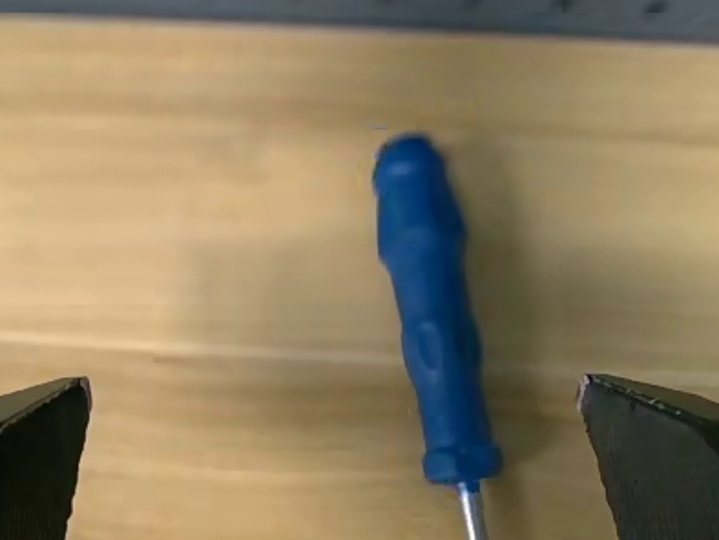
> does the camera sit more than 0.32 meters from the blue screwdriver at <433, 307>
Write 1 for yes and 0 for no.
0
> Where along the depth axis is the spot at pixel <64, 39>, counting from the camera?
Approx. 22.0 centimeters
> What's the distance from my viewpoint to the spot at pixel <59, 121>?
Approx. 20.9 centimeters
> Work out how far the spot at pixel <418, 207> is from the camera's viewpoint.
Approx. 18.4 centimeters
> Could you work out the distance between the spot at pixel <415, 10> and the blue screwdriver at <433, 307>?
Approx. 9.6 centimeters
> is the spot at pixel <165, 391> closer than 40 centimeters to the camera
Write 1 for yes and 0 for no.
1
